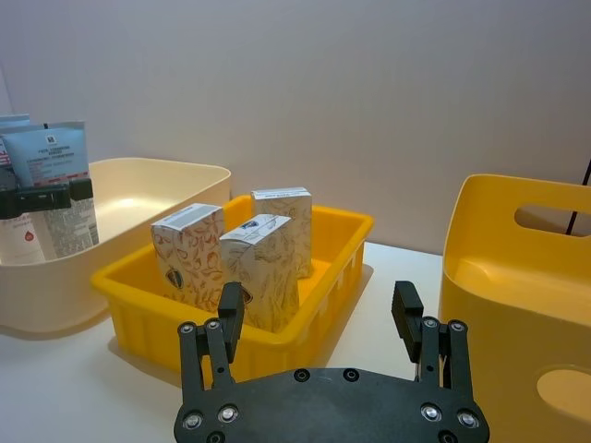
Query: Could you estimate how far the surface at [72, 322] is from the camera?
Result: 32.8 cm
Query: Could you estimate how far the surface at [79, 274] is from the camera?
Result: 31.5 cm
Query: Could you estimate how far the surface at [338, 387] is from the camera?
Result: 11.7 cm
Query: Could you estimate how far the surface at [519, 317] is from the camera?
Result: 18.3 cm
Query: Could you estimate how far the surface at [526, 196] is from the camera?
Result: 41.5 cm
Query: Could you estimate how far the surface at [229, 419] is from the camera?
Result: 10.9 cm
